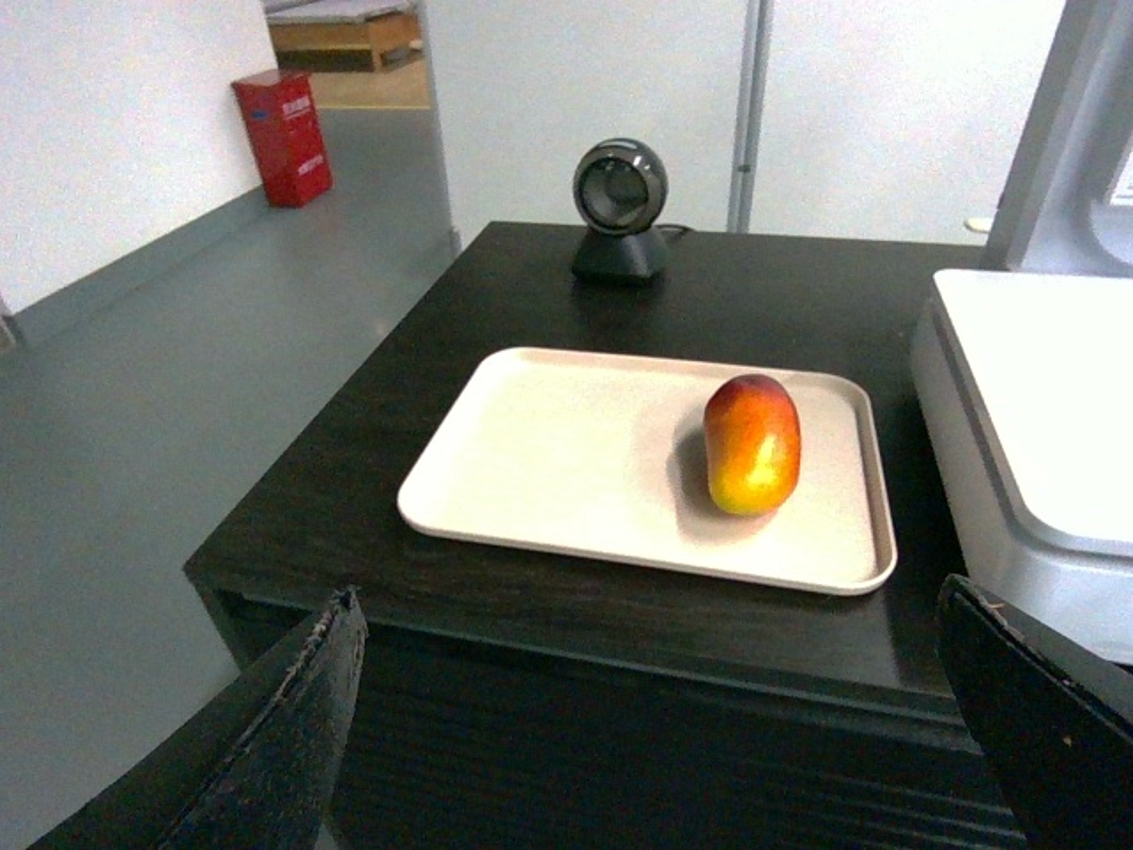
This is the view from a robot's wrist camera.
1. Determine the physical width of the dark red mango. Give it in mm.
57
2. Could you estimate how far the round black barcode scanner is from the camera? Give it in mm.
699
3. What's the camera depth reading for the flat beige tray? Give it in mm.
497
